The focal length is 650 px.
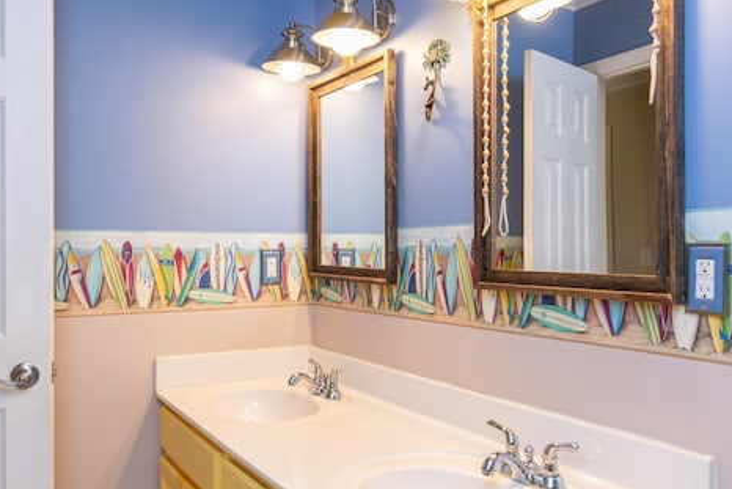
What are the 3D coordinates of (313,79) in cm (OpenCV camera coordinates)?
(-19, -59, 235)

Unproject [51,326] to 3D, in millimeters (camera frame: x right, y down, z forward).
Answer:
(-837, 218, 1755)

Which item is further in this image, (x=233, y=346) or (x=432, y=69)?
(x=233, y=346)

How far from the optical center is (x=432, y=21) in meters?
1.79

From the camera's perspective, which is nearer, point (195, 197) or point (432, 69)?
point (432, 69)

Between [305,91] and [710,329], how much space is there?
164 centimetres

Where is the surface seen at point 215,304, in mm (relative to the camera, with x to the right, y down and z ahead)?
(-508, 203, 2225)

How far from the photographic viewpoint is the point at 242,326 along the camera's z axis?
2.26m

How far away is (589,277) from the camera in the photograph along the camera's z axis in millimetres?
1298

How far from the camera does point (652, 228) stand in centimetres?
119

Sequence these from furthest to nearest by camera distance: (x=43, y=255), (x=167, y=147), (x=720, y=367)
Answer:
(x=167, y=147), (x=43, y=255), (x=720, y=367)

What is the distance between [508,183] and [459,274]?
0.30 m

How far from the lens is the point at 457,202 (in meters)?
1.70

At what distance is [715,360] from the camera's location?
1.10m

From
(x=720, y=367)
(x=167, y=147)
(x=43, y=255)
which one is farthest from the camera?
(x=167, y=147)

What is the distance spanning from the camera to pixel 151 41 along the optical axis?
2131mm

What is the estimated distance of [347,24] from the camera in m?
1.85

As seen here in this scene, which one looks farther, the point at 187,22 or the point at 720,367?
the point at 187,22

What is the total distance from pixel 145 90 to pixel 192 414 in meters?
1.03

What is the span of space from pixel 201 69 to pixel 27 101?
2.01ft

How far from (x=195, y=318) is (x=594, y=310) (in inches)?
53.5

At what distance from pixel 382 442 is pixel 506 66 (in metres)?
0.94

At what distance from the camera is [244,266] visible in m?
2.26
